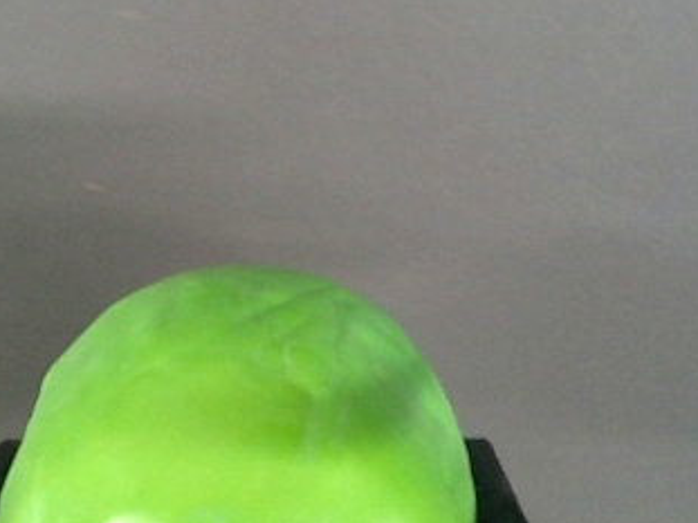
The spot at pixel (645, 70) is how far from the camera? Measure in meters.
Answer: 0.301 meters
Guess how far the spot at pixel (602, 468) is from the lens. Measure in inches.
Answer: 14.0 inches
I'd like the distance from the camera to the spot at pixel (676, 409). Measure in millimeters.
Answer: 348 millimeters
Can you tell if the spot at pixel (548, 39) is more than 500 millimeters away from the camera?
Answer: no
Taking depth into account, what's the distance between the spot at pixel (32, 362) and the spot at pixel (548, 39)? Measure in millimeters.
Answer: 220 millimeters
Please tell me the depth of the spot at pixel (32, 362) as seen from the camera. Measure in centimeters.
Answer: 32.2 centimeters
